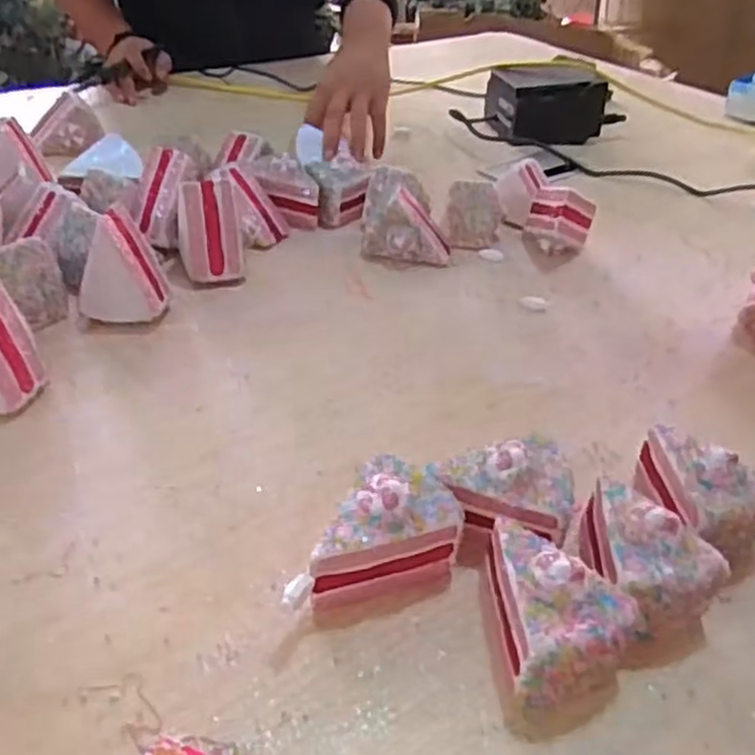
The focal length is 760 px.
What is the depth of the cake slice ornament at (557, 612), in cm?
39.0
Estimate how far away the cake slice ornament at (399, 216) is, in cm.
76.4
